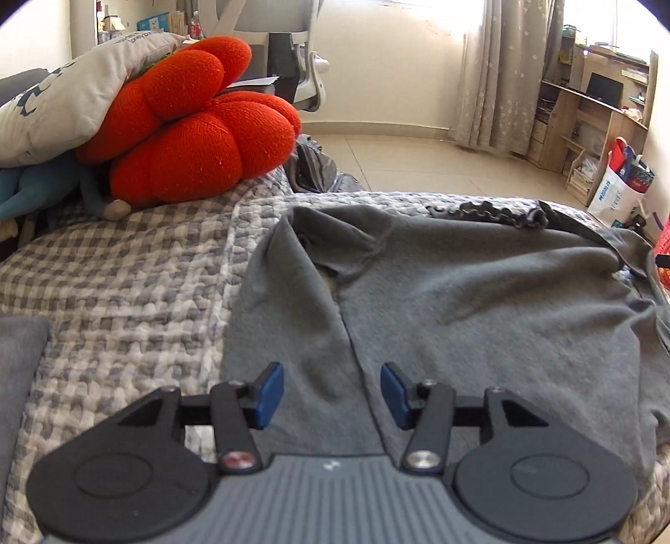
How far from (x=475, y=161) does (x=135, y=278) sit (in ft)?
6.809

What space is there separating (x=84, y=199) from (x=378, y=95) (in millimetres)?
2072

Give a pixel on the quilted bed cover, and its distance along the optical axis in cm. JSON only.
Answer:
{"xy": [126, 293], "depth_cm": 28.5}

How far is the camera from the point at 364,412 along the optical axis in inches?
7.54

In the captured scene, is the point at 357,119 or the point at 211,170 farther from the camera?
the point at 357,119

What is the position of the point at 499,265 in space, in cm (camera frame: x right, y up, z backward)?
(16.8, 2.9, -27.7)

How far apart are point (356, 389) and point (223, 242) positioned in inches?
8.99

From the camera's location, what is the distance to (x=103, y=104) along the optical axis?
28.1 cm

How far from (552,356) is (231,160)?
17.29 inches

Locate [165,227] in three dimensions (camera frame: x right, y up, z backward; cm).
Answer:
(-21.1, 8.5, -35.4)

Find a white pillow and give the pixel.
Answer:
(71, 92)

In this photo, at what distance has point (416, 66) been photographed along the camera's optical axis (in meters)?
1.717

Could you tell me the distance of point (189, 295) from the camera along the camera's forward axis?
0.916ft

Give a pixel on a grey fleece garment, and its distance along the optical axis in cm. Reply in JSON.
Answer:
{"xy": [461, 301], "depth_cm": 25.9}

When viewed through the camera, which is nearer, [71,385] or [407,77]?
[71,385]

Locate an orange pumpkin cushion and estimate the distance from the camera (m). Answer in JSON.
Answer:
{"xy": [189, 134], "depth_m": 0.363}

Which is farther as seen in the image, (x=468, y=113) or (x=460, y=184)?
(x=468, y=113)

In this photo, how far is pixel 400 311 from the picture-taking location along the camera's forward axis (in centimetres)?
25.3

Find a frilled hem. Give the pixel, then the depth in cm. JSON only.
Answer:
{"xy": [498, 211], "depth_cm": 31.9}

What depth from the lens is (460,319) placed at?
24.4 cm

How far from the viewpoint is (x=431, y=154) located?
1.792m

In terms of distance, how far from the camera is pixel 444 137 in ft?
6.760
